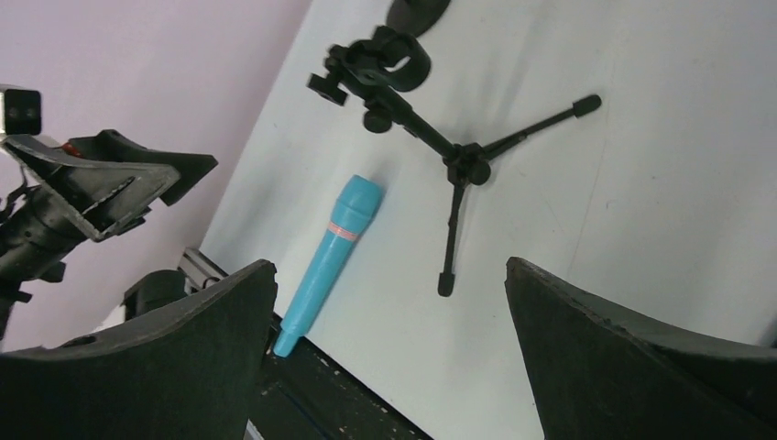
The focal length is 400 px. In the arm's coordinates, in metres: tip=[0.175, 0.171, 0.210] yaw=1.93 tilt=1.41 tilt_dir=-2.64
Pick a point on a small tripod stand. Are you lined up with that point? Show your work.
Small tripod stand: at (360, 64)
Spot straight below the gripper: (571, 338)
Offset right in the picture ≈ -0.032 m
Offset up in the picture ≈ 0.138 m
Picture right, in the arm's axes = (cos(yaw), sin(yaw)) = (cos(1.93), sin(1.93)) = (-0.352, 0.936)
Picture up, in the arm's axes = (-sin(yaw), cos(yaw)) = (-0.936, -0.352)
Move = offset right × picture right + offset up × picture up = -0.032 × (-0.352, 0.936) + 0.138 × (-0.936, -0.352) = (-0.118, -0.079) m
Target = tip + move = (0.175, 0.171) + (-0.118, -0.079) = (0.057, 0.092) m
Length of the move = √((-0.118)² + (-0.079)²) = 0.142 m
Lined up (within 0.02 m)? 0.142 ≥ 0.02, so no
